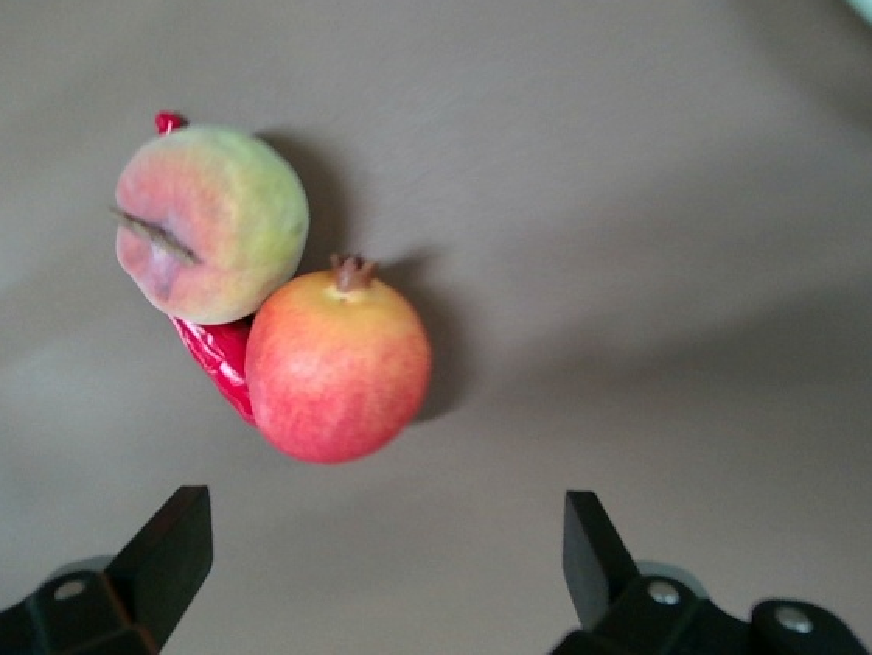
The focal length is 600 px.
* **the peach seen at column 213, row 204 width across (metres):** 0.07
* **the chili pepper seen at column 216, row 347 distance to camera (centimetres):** 26
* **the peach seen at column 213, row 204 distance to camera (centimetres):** 22
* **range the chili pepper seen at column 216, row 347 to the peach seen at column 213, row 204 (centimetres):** 7
